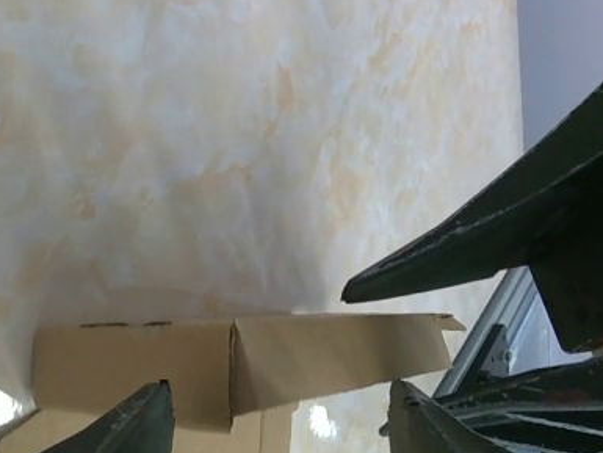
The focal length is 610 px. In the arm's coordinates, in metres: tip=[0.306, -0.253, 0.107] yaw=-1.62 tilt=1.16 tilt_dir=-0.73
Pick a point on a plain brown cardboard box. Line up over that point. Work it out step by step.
Plain brown cardboard box: pixel (240, 373)
Spot straight below the gripper: (263, 395)
Offset right in the picture ~ -0.004 m
Offset up in the picture ~ 0.006 m
Picture right, in the arm's axes = (cos(yaw), sin(yaw)) = (cos(-1.62), sin(-1.62)) = (-0.049, -0.999)
Picture up, in the arm's axes = (-sin(yaw), cos(yaw)) = (0.999, -0.049)
Move = offset right * picture right + offset up * picture up = -0.004 * (-0.049, -0.999) + 0.006 * (0.999, -0.049) = (0.006, 0.004) m
New position = tip + move = (0.306, -0.253) + (0.006, 0.004) = (0.312, -0.249) m
Length of the move = sqrt(0.006**2 + 0.004**2) = 0.007 m
Already lined up (within 0.02 m)? 0.007 < 0.02, so yes
